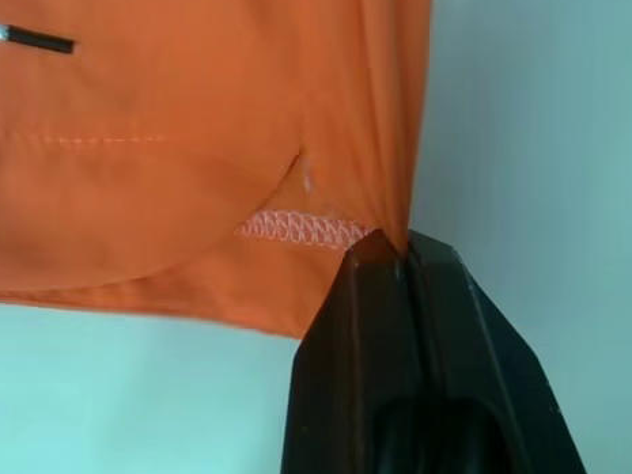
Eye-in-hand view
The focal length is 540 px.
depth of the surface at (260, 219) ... 11.4 centimetres
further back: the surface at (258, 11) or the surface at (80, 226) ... The surface at (80, 226)
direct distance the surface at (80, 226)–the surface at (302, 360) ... 8.2 centimetres
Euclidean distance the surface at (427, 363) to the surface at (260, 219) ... 5.9 centimetres
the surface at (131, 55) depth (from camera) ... 12.3 centimetres
